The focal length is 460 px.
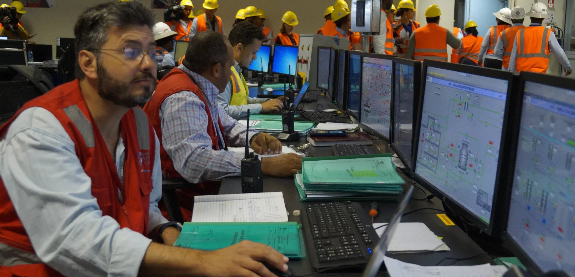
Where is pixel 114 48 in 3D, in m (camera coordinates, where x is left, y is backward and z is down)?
(0.46, -1.22, -0.24)

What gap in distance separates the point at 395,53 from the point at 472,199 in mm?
7326

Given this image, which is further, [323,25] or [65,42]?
[323,25]

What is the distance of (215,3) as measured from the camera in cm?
828

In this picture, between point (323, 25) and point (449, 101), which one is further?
point (323, 25)

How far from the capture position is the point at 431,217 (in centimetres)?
131

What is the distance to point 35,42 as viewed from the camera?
9883 millimetres

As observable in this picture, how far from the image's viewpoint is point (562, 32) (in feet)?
23.8

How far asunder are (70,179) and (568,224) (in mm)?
969

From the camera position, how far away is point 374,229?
117cm

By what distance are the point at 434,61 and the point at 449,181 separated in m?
0.34

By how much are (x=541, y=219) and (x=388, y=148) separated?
1.39m

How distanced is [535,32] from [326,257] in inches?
214

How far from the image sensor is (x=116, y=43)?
1228 mm

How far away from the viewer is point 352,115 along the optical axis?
104 inches

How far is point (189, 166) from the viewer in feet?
6.00

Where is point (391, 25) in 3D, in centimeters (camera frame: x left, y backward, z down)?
(-168, -745, -184)

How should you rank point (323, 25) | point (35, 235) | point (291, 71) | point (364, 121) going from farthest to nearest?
1. point (323, 25)
2. point (291, 71)
3. point (364, 121)
4. point (35, 235)

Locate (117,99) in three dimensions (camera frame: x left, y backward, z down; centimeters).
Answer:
(45, -123, -10)

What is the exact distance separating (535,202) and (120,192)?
101cm

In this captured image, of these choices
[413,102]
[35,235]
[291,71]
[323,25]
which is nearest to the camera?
[35,235]

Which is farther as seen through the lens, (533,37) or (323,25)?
(323,25)

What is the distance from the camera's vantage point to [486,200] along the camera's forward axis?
991 mm
